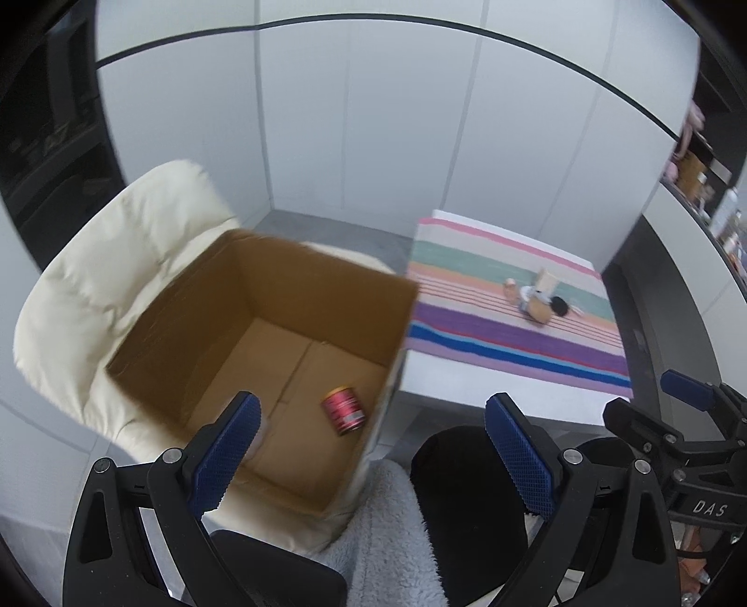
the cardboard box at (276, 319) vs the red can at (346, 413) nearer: The red can.
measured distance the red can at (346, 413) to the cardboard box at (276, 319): 227 mm.
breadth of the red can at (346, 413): 50 mm.
